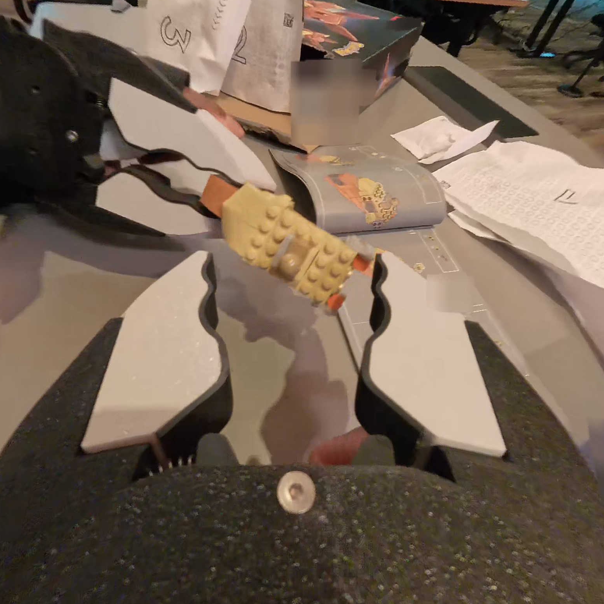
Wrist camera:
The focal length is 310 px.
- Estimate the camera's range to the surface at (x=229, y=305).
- about 0.229m
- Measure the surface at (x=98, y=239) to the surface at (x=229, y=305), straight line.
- about 0.122m
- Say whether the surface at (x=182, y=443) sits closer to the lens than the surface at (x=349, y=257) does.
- yes
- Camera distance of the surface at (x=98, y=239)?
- about 0.243m
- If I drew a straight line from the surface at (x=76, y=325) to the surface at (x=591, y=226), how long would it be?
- about 0.422m
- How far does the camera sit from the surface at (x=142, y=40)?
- about 0.460m
